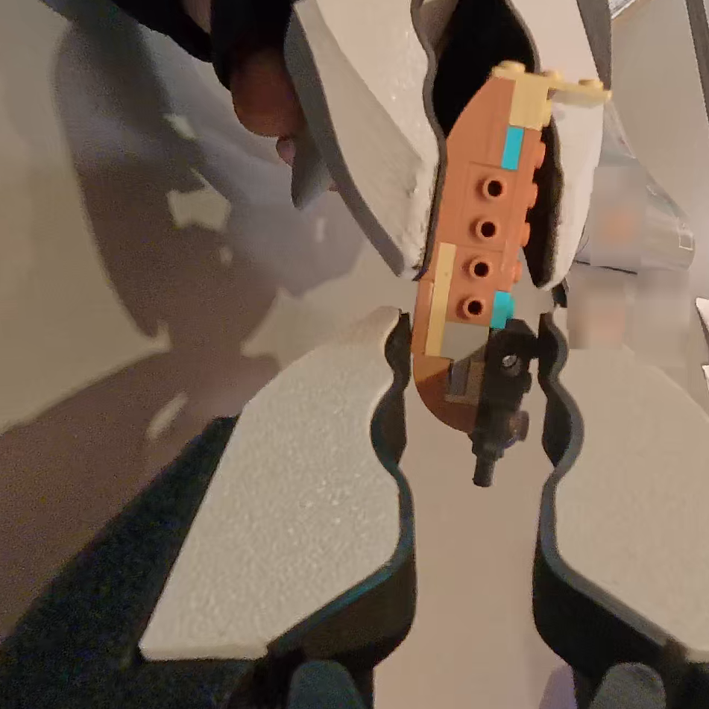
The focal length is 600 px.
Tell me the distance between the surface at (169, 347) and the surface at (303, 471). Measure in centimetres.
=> 15.8
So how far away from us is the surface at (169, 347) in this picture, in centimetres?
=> 23.3
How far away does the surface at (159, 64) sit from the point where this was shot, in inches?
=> 10.5
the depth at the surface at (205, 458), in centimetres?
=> 9.2
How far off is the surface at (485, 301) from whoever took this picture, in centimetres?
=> 12.2
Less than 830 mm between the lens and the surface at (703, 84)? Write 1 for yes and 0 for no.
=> 1
